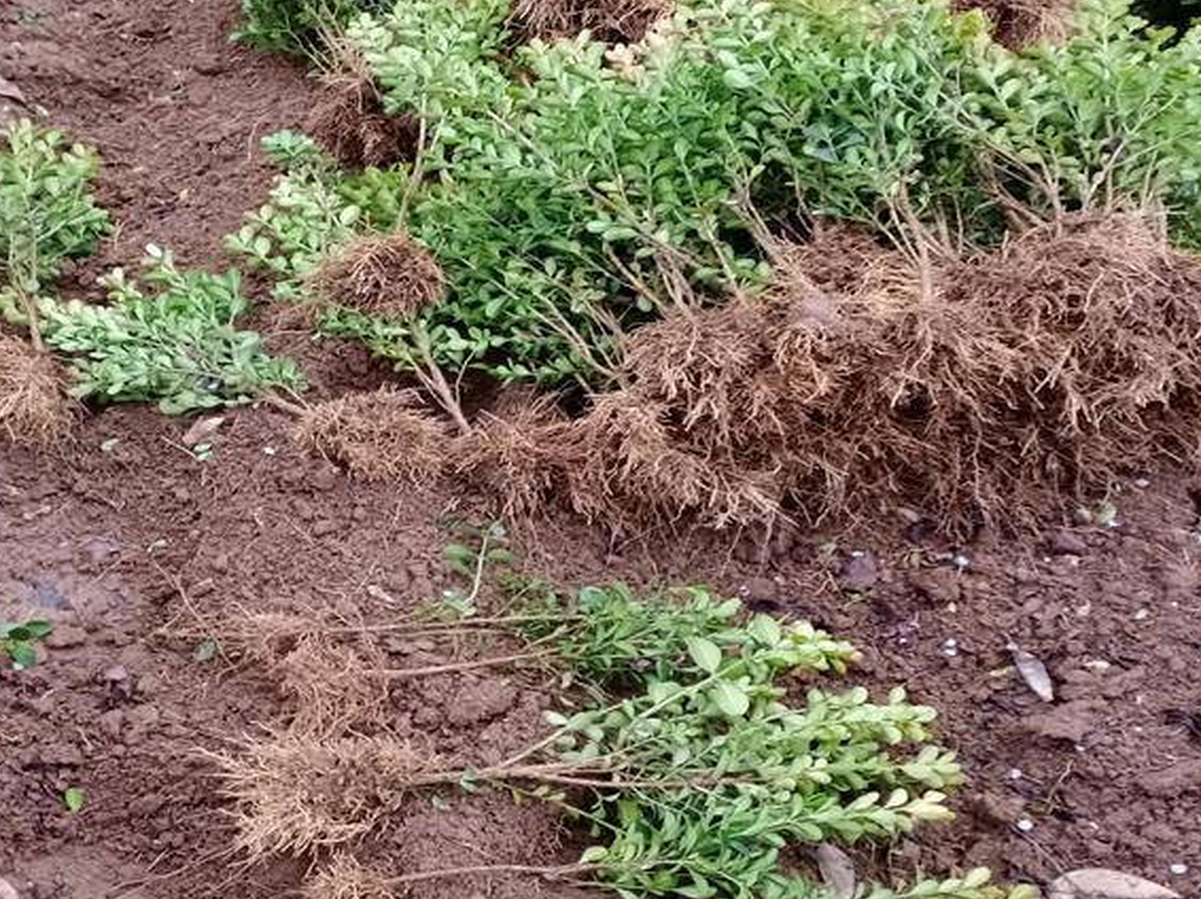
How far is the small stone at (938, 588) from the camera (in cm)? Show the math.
Edge pixels: (910, 585), (961, 585)
Real size ≈ 12.3 cm
Size in the image = 961 − 910 = 51 px
Focal length ≈ 1470 px
Distance from the camera = focal length × real size ÷ size in the image = 1470 × 12.3 ÷ 51 = 354.5 cm
